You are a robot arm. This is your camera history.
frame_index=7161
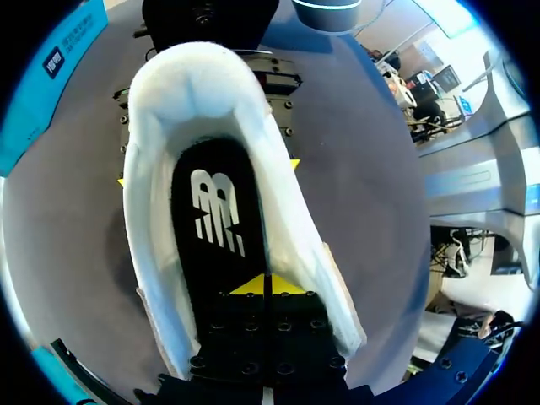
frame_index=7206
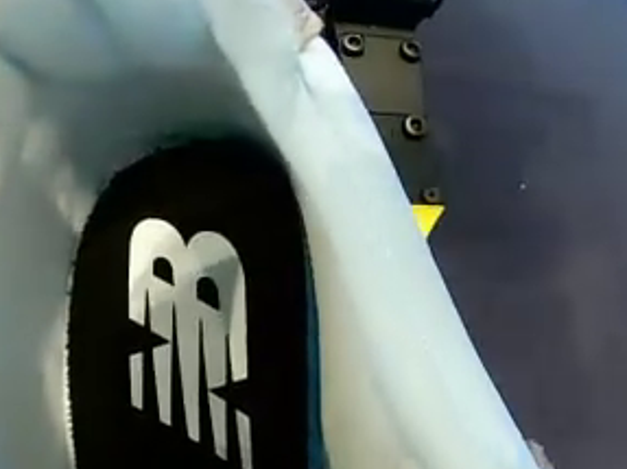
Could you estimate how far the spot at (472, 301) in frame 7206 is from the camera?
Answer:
That's 149 millimeters.
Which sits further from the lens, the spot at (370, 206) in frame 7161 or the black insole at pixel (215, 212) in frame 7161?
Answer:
That's the spot at (370, 206) in frame 7161.
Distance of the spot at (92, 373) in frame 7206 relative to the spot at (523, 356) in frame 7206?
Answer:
Somewhere around 134 millimeters.
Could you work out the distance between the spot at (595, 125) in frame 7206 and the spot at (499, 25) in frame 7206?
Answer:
The distance is about 66 millimeters.
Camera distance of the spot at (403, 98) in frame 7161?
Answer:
About 1248 millimeters from the camera.
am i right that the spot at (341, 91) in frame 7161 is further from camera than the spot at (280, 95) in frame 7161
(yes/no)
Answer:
yes
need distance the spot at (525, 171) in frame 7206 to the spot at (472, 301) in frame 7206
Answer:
Estimated: 62 millimeters.
